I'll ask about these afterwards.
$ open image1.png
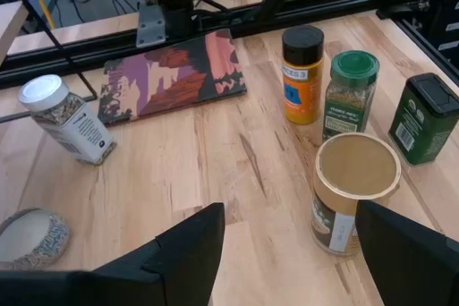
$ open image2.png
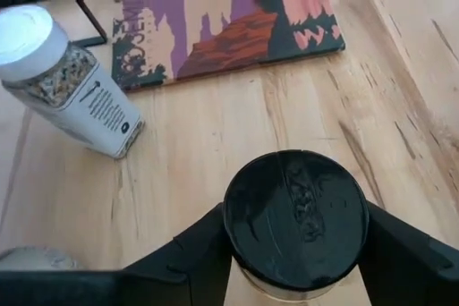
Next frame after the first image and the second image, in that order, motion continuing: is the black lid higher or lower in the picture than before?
lower
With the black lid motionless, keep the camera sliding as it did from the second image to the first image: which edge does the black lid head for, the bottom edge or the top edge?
the top edge
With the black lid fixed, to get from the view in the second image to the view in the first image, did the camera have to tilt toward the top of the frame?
no
